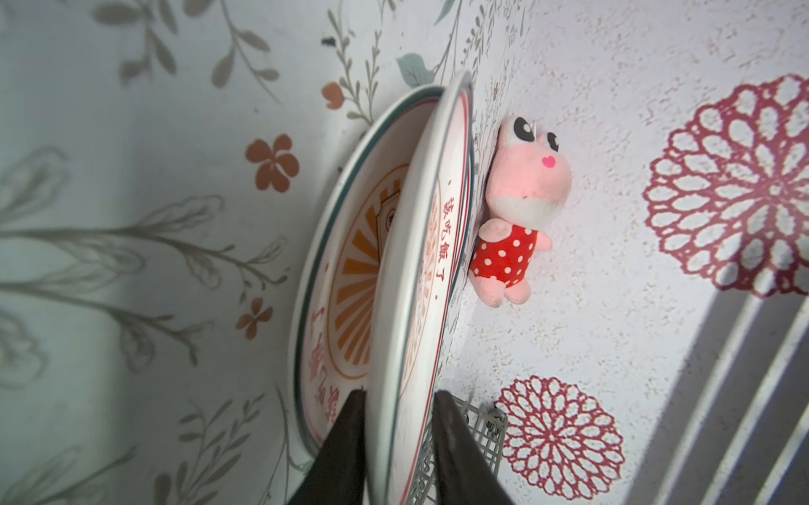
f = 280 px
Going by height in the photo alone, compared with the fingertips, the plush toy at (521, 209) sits higher.
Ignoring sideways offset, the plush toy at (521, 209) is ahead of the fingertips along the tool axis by 9 inches.
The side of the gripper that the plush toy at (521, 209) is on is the right.
